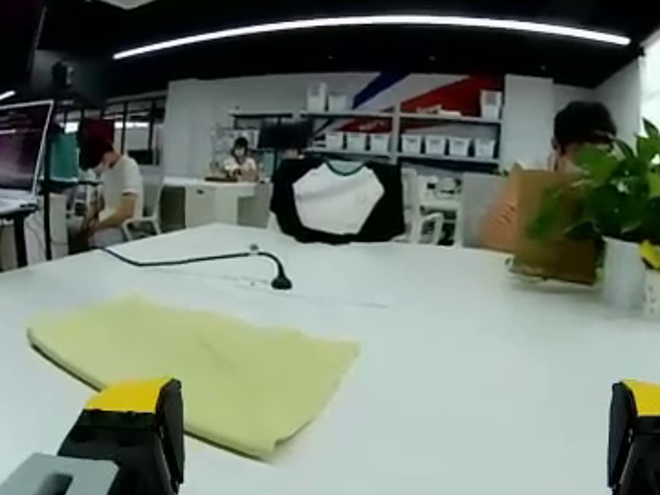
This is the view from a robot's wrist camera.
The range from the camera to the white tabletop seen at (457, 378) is 391 mm.
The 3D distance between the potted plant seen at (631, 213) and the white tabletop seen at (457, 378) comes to 438 mm.
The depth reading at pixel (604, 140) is 961 mm.
